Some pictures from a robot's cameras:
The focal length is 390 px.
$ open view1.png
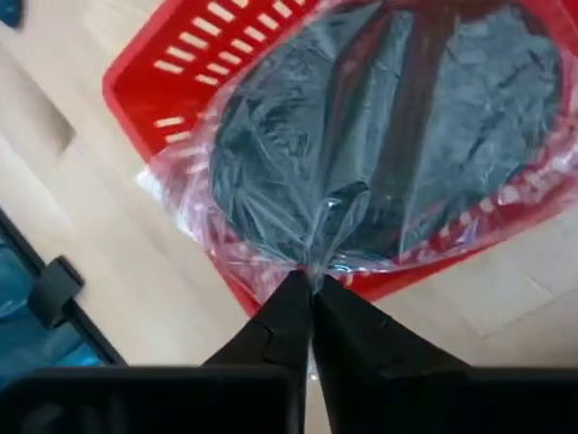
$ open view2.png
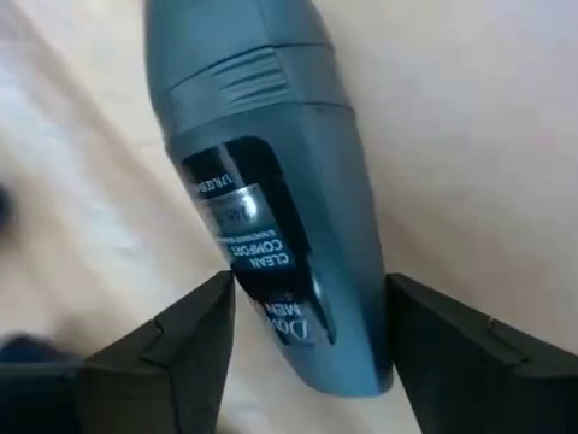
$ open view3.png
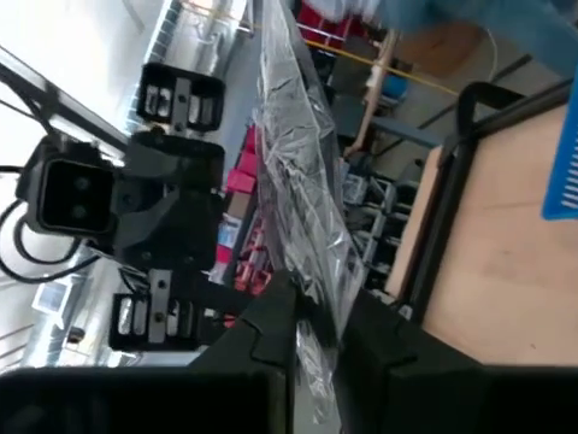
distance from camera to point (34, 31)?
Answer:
roughly 96.9 inches
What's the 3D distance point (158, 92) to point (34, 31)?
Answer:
roughly 116.1 inches
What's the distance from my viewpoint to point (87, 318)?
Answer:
roughly 161.7 inches
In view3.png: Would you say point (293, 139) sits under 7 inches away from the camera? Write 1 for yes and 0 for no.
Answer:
1
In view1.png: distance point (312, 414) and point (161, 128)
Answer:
roughly 6.6 inches
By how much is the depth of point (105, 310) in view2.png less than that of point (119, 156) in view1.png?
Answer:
2.9 inches
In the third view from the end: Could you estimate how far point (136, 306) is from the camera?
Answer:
roughly 9.2 inches
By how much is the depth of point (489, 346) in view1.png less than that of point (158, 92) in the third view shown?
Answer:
3.4 inches
